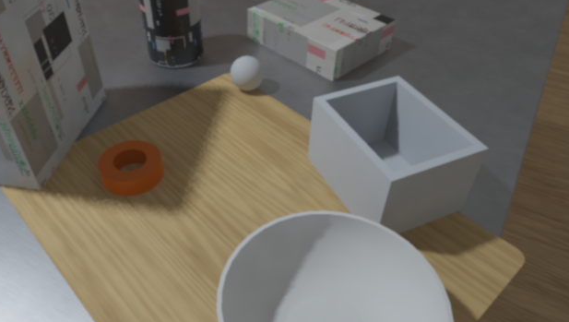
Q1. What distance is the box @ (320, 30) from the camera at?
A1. roughly 23.4 inches

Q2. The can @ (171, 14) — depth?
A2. roughly 21.5 inches

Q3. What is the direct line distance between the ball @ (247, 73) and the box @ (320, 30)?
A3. roughly 4.9 inches

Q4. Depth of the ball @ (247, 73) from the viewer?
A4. roughly 21.1 inches

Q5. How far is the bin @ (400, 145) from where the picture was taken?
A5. roughly 18.7 inches

